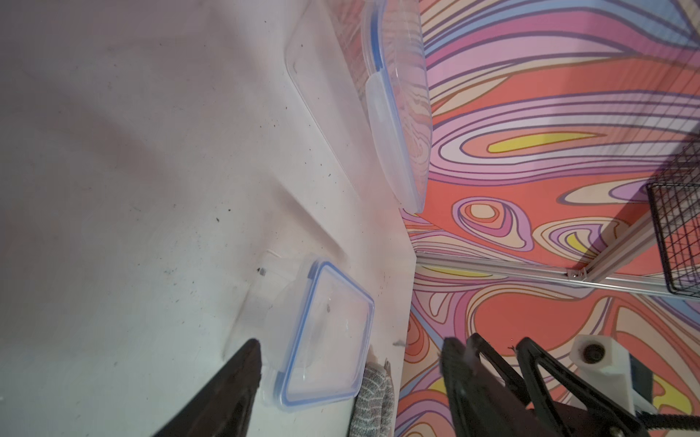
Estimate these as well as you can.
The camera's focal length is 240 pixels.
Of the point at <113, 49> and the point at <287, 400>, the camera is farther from the point at <287, 400>.
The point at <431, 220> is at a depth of 25.4 in.
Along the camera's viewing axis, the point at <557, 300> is 26.0 in out.
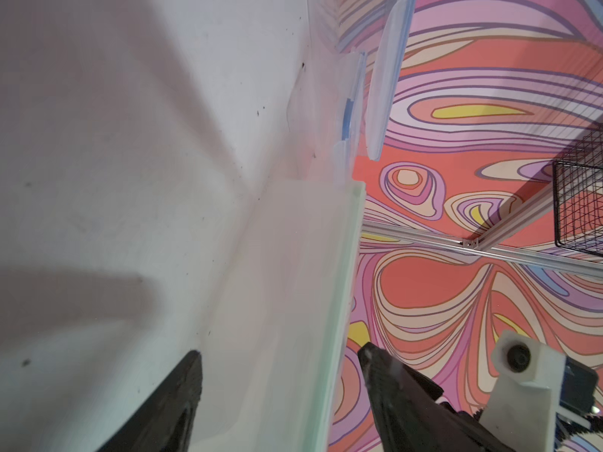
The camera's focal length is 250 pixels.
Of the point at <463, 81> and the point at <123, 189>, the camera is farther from the point at <463, 81>.
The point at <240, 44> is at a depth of 4.9 in.
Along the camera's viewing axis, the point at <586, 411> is 7.2 in out.
